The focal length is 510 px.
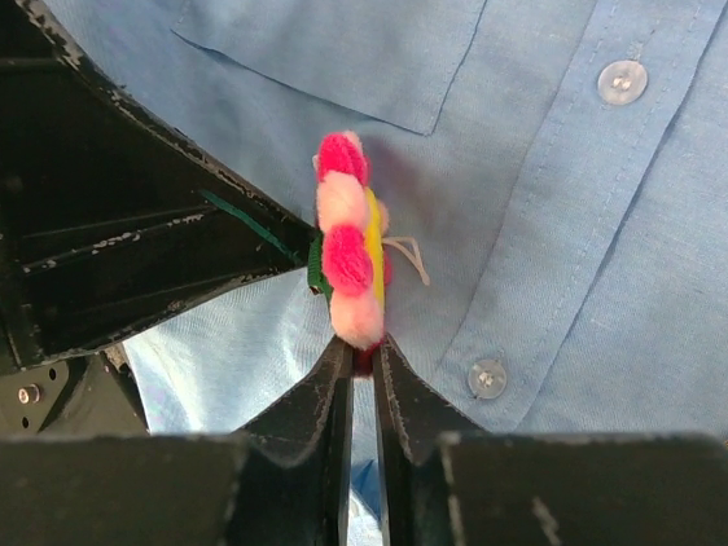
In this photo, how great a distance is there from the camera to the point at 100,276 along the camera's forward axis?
0.394 feet

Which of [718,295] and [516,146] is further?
[516,146]

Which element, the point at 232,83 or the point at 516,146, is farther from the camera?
the point at 232,83

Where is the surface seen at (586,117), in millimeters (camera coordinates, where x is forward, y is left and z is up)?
(134, -60, 42)

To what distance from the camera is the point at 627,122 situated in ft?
0.424

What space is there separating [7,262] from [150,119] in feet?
0.136

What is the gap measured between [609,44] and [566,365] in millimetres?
87

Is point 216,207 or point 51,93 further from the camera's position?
point 216,207

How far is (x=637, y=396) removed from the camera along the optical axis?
13.3cm

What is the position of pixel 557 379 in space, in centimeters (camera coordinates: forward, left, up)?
(14.3, -5.5, -3.0)

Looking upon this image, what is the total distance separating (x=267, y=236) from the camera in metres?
0.145

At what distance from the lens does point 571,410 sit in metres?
0.141

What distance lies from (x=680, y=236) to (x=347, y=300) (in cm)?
8.5

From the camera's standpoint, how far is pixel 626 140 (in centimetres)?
12.9

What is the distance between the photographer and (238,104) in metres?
0.197

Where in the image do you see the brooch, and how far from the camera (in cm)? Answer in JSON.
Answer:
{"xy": [351, 260], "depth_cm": 12.3}

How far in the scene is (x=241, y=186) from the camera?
13.5cm

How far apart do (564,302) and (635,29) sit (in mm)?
74

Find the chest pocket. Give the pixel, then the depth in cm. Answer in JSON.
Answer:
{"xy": [334, 39], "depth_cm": 17.4}
